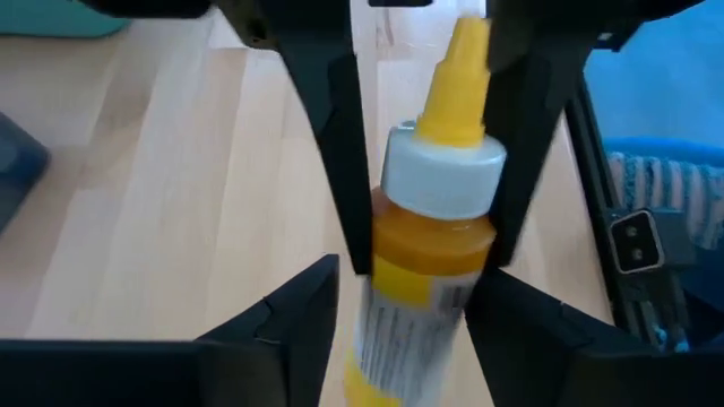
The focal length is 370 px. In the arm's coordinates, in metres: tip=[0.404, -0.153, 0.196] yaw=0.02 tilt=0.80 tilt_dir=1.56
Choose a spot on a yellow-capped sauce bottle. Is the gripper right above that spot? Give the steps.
Yellow-capped sauce bottle: pixel (436, 227)
Spot straight below the gripper: (399, 271)
Error right in the image ≈ 0.006 m
Error up in the image ≈ 0.002 m
Image right, in the arm's axes = (cos(yaw), sin(yaw)) = (cos(0.02), sin(0.02)) = (1.000, 0.020)
Image up, in the arm's axes = (-sin(yaw), cos(yaw)) = (-0.020, 1.000)
Move = error right * image right + error up * image up = 0.006 * (1.000, 0.020) + 0.002 * (-0.020, 1.000) = (0.006, 0.002) m
Goal = tip + move = (0.404, -0.153) + (0.006, 0.002) = (0.410, -0.151) m
Distance to move = sqrt(0.006^2 + 0.002^2) = 0.006 m
Lined up (within 0.02 m)? 0.006 < 0.02, so yes
